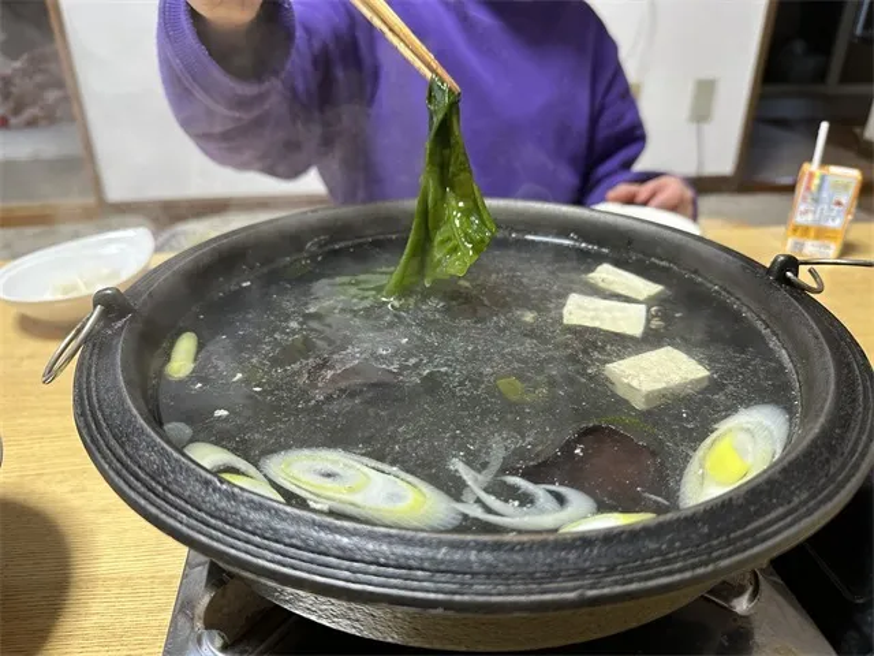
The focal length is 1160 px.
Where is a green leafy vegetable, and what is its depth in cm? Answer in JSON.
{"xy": [444, 204], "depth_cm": 56.9}
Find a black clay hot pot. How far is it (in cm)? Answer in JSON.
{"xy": [478, 567], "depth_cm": 40.6}
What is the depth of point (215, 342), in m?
0.540
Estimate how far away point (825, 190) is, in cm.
76.9
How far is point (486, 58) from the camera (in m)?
0.750
